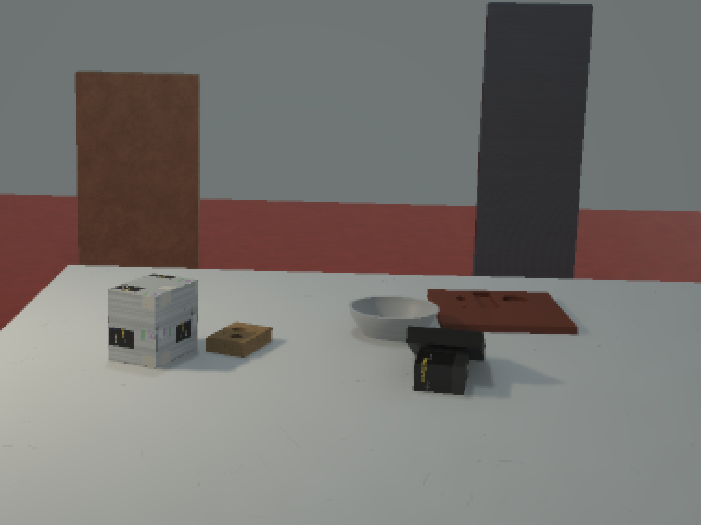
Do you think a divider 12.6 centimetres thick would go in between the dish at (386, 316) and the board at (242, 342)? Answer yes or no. No
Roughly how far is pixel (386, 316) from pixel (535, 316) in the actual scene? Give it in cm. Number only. 17.1
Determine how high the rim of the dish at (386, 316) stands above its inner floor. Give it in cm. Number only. 2.6
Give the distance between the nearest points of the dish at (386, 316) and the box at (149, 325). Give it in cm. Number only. 17.1
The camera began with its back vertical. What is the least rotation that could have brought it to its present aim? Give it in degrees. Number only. 13
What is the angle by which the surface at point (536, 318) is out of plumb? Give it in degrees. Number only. 89
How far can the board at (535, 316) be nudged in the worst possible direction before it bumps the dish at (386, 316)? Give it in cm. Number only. 1.5
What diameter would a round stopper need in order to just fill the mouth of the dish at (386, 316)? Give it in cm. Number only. 9.1
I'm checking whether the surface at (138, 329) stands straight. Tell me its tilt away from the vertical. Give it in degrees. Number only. 0
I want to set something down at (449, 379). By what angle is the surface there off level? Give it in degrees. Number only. 90
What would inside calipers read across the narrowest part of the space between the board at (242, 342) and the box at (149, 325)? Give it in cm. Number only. 1.2
